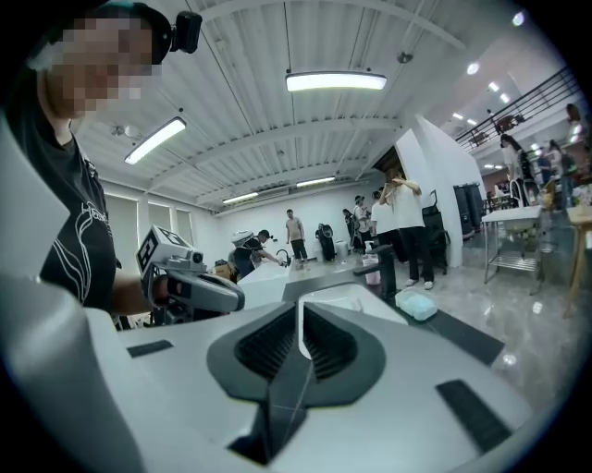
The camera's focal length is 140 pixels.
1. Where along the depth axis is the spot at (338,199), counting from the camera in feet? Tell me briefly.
14.1ft from the camera.
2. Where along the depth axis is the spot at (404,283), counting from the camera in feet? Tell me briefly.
5.4ft from the camera.
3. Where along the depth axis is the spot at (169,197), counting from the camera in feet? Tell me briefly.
8.9ft from the camera.
